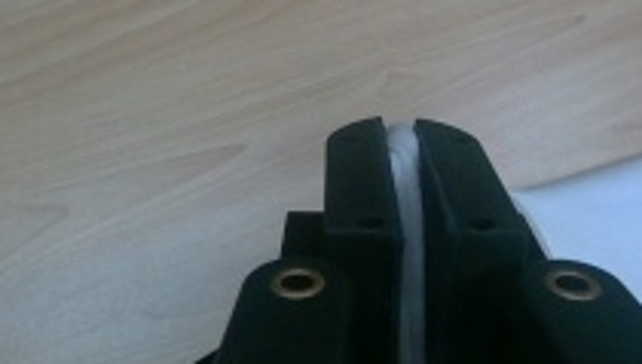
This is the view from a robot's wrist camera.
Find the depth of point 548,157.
Somewhere near 11.0 in.
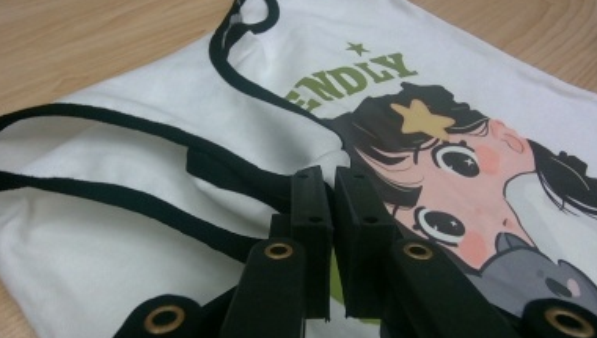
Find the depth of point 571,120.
Somewhere near 8.4 in.
